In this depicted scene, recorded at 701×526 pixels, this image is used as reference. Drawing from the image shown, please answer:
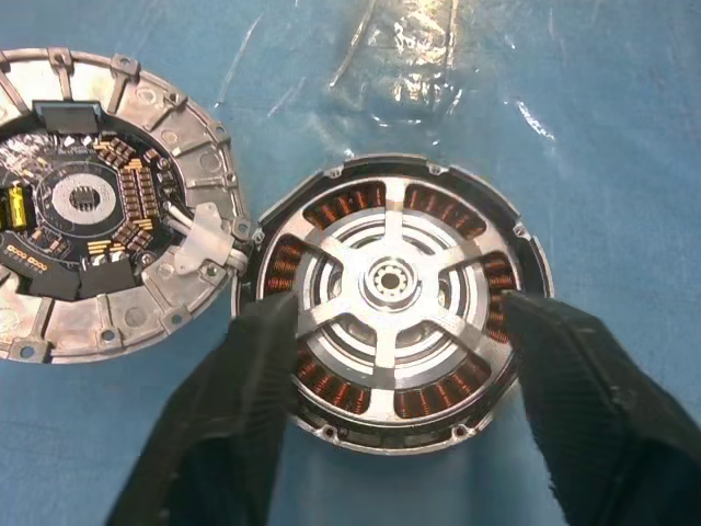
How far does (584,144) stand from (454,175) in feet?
0.30

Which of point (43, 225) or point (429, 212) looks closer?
point (43, 225)

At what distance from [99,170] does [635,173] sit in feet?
0.68

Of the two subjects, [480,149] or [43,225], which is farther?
[480,149]

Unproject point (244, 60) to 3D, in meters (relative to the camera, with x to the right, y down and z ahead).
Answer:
(-0.058, -0.109, 0.229)

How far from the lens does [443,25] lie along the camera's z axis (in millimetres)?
231

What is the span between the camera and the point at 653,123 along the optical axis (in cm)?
19.6

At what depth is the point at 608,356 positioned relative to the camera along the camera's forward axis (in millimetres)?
71

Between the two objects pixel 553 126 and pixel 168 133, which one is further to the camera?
pixel 553 126

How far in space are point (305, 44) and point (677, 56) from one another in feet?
0.62

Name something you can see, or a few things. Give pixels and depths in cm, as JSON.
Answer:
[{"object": "lid", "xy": [93, 214], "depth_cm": 12.1}, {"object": "motor housing", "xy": [389, 301], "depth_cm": 12.5}]

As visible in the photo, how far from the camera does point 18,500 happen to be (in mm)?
145

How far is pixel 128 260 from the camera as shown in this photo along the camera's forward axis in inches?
4.75

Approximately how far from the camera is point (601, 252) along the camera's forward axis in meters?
0.17

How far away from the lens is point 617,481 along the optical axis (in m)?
0.06

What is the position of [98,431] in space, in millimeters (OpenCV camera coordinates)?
(-91, 60, 153)

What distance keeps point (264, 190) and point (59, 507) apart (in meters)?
0.14

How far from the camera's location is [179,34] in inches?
9.56
